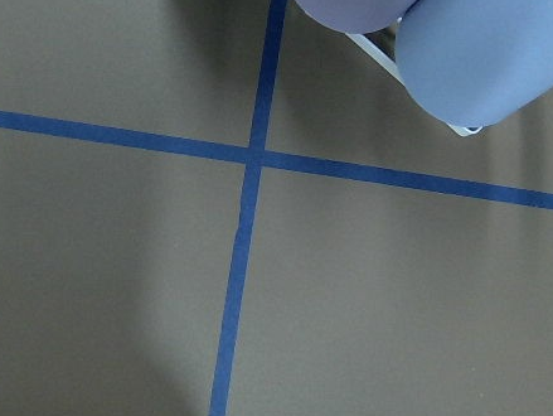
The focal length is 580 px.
The point at (x=43, y=397) appears at a camera distance of three hundred forty-seven millimetres.
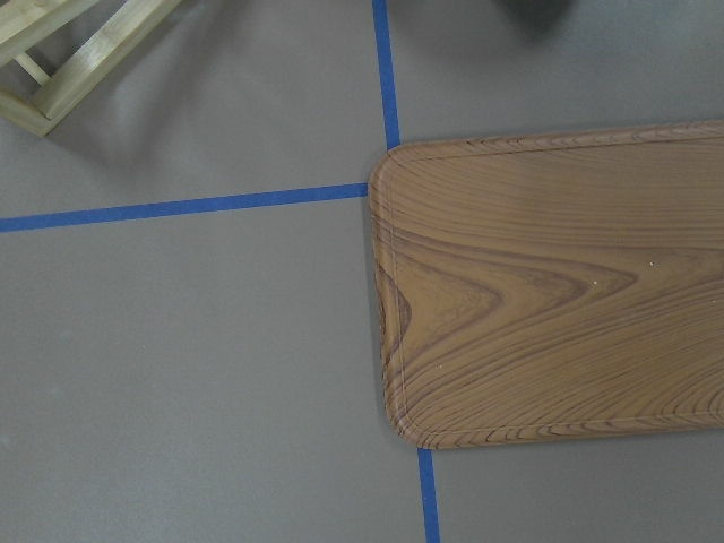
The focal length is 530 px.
The point at (x=618, y=405) appears at a camera distance of three hundred sixty-nine millimetres.
